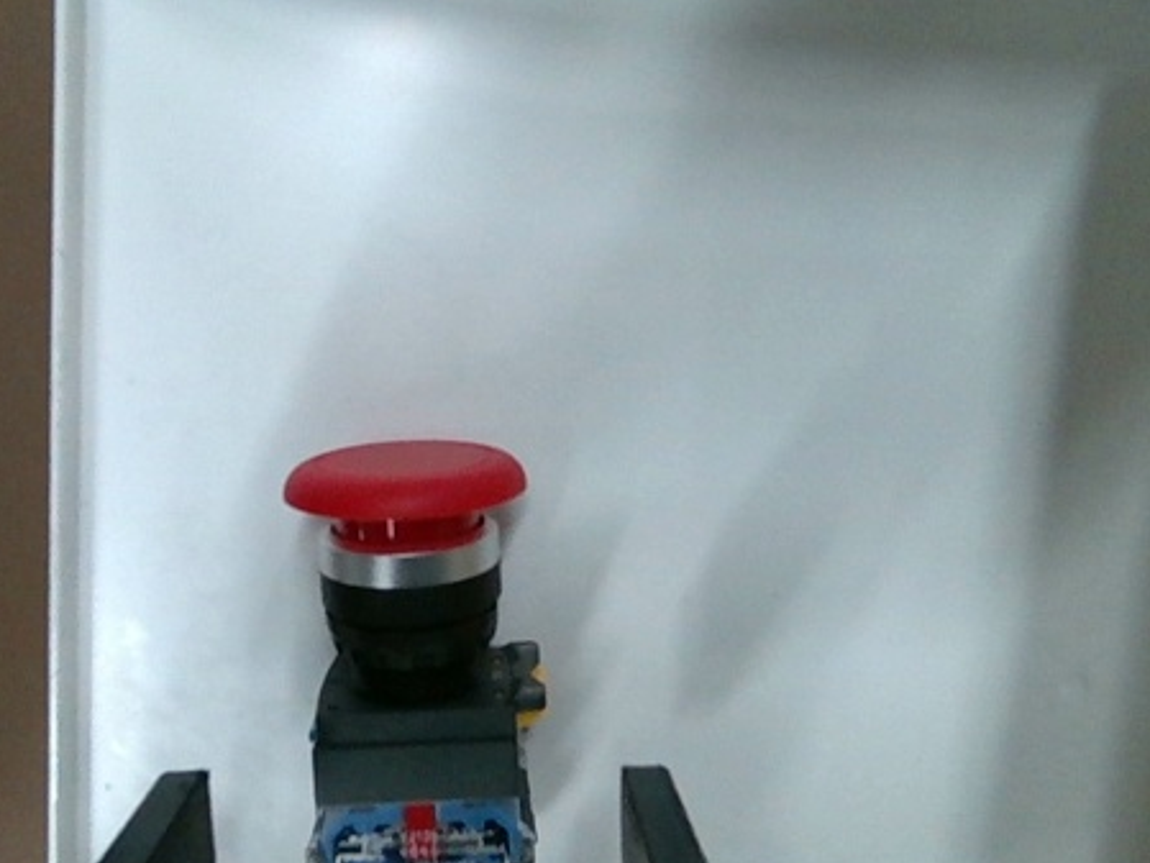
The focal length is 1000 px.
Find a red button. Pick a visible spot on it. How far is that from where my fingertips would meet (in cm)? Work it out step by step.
Where the fingertips would meet: pixel (415, 807), depth ≈ 16.4 cm
Red button: pixel (398, 495), depth ≈ 16.0 cm
Ahead = object depth - fingertip depth = 16.0 - 16.4 = -0.4 cm
Right of the fingertips ≈ -0.2 cm
Down from the fingertips ≈ -5.2 cm
Distance = √(ahead² + right² + down²) = √((-0.4)² + (-0.2)² + (-5.2)²) = 5.2 cm
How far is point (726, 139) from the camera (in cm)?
19.2
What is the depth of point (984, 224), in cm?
19.4
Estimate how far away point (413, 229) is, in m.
0.193
